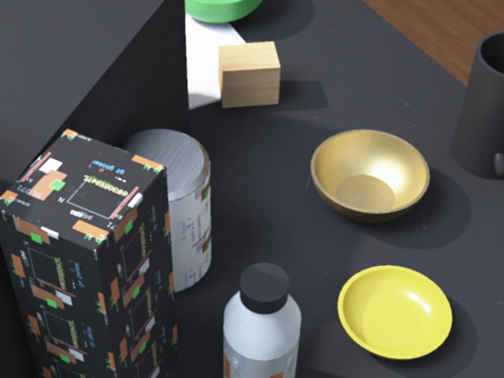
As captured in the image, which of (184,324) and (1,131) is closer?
(1,131)

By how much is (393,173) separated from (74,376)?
0.333 meters

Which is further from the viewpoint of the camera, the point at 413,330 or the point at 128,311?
the point at 413,330

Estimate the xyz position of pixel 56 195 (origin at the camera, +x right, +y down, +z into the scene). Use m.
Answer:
(-0.105, 0.004, 0.461)

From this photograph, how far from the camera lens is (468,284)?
0.673 m

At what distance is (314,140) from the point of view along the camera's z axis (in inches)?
30.89

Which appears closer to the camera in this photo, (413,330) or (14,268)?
(14,268)

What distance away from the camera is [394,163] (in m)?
0.743

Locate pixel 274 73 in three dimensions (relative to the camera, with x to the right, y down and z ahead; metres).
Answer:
(0.021, -0.106, 0.788)

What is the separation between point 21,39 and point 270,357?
0.278 metres

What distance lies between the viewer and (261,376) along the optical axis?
0.552m

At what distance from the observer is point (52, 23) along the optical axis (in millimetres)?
613

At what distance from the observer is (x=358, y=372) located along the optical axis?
61.6 cm

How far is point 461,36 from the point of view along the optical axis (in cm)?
228.0

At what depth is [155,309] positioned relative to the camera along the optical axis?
54.2 centimetres

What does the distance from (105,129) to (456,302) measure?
296 mm

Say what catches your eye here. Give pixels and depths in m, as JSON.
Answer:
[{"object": "bottle", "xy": [261, 326], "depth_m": 0.525}, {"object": "bowl", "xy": [394, 313], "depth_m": 0.648}]

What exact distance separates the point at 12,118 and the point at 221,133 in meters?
0.276
